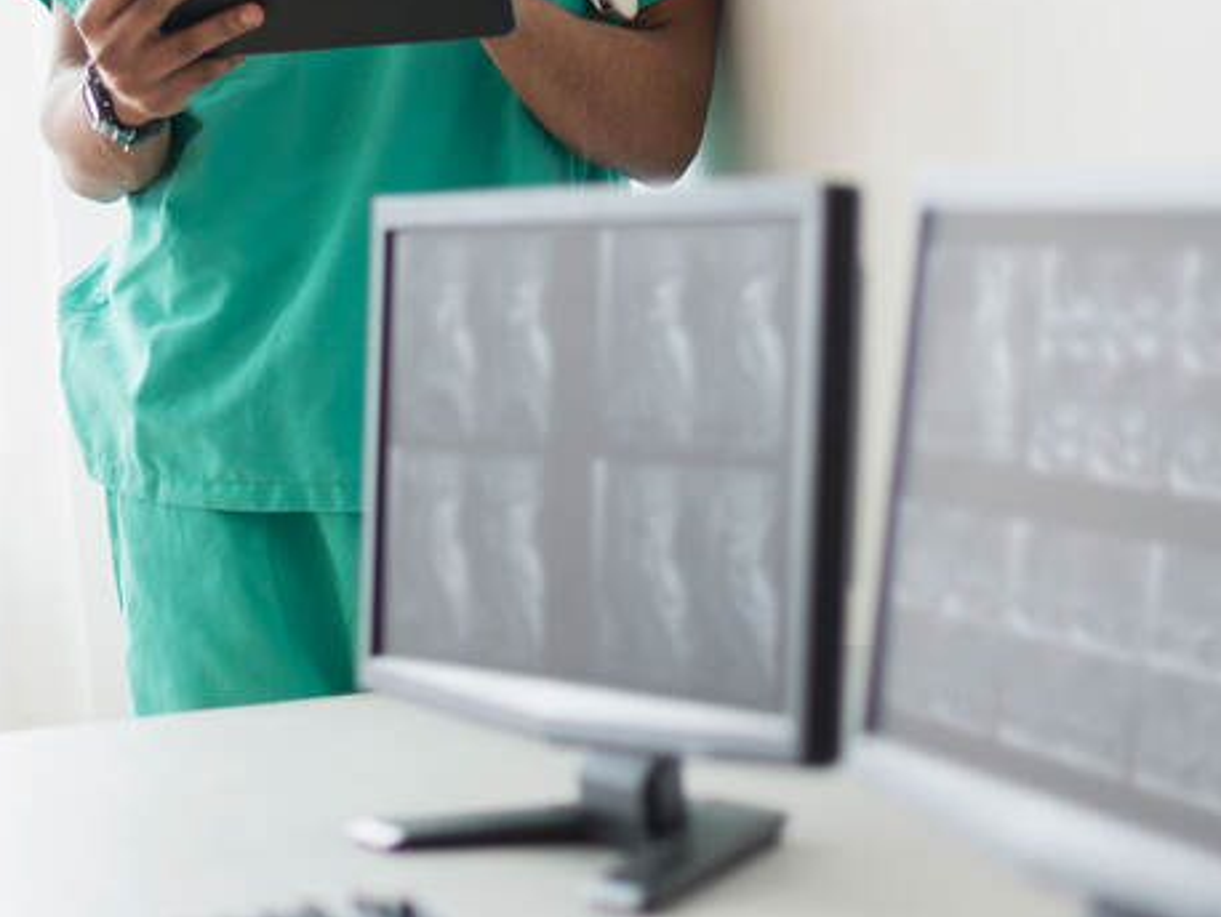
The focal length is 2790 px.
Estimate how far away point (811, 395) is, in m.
1.47
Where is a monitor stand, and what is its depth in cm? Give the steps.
Location: (617, 822)
Edge pixels: (350, 827), (777, 833)
Size in pixels = √((777 − 350)² + (833 − 827)²) = 427 px
Real size ≈ 24.1 cm
Distance = focal length × real size / size in pixels = 2790 × 24.1 / 427 = 157.5 cm
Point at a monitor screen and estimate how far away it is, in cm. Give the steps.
Location: (1121, 507)
Edge pixels: (1105, 811), (1137, 214)
Size in pixels = √((1137 − 1105)² + (811 − 214)²) = 598 px
Real size ≈ 28.7 cm
Distance = focal length × real size / size in pixels = 2790 × 28.7 / 598 = 133.9 cm
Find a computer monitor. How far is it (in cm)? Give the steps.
Location: (614, 497)
Edge pixels: (609, 187), (625, 907)
Size in pixels = √((625 − 609)² + (907 − 187)²) = 720 px
Real size ≈ 40.3 cm
Distance = focal length × real size / size in pixels = 2790 × 40.3 / 720 = 156.2 cm
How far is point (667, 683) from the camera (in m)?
1.54
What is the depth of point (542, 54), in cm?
205.3
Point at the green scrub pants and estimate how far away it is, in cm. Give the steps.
Location: (233, 603)
Edge pixels: (118, 593), (353, 617)
Size in pixels = √((353 − 118)² + (617 − 593)²) = 236 px
Real size ≈ 18.1 cm
Distance = focal length × real size / size in pixels = 2790 × 18.1 / 236 = 214.0 cm
